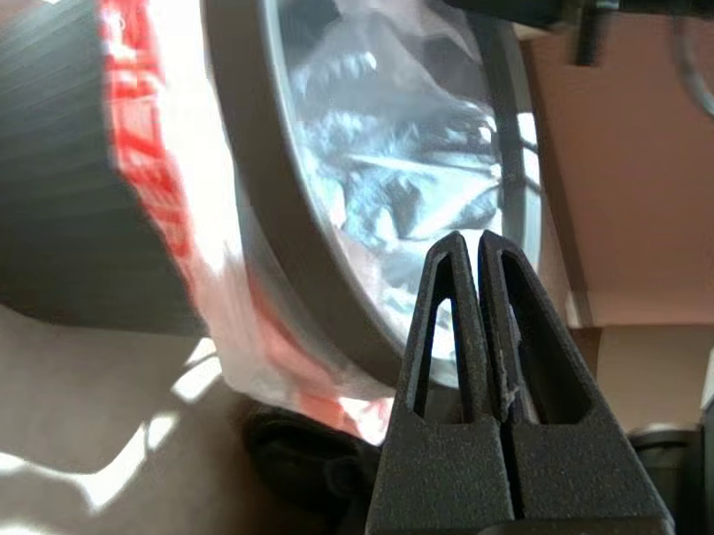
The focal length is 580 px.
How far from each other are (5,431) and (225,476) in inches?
7.25

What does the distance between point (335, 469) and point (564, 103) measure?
90.8cm

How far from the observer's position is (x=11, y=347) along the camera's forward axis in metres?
0.383

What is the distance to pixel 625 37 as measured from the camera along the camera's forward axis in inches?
39.05

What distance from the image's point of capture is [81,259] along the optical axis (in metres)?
0.286

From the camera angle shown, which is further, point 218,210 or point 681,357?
point 681,357

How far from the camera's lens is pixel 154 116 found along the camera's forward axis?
16.5cm

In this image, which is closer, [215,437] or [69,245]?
[69,245]

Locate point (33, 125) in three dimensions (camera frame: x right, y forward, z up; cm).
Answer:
(-14.1, 27.1, 6.3)

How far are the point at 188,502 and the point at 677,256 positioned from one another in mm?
1055

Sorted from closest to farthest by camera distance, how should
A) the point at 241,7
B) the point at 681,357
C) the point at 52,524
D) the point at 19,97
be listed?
the point at 241,7, the point at 19,97, the point at 52,524, the point at 681,357

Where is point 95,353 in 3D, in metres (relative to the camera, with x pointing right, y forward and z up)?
(-0.183, 0.427, -0.061)

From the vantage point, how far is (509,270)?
109 millimetres

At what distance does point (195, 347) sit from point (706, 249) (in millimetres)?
1030

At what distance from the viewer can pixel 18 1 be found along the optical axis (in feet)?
1.313

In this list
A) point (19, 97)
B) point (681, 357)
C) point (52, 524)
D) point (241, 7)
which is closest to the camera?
point (241, 7)

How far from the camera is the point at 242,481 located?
1.721ft

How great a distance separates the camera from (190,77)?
16.6 centimetres

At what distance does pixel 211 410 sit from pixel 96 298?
223 millimetres

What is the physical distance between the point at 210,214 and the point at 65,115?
12.2cm

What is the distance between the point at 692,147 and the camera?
101.6 cm

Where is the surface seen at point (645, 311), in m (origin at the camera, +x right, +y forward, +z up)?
(0.647, 1.234, -0.099)

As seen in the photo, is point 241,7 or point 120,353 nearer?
point 241,7
